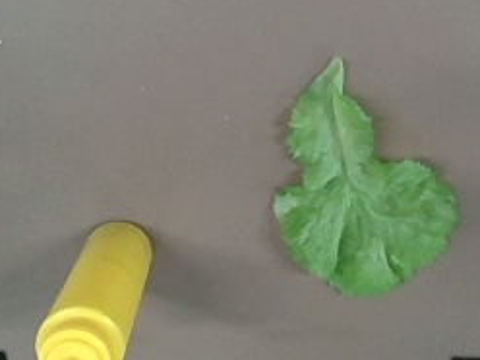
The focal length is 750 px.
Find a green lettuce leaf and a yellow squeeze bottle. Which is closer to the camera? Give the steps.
Green lettuce leaf: at (364, 219), depth ≈ 52.6 cm
Yellow squeeze bottle: at (84, 331), depth ≈ 37.7 cm
Depths: 37.7 < 52.6
Closer: yellow squeeze bottle
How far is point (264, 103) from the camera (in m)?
0.518
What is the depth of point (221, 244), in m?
0.541
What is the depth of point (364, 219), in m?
0.526
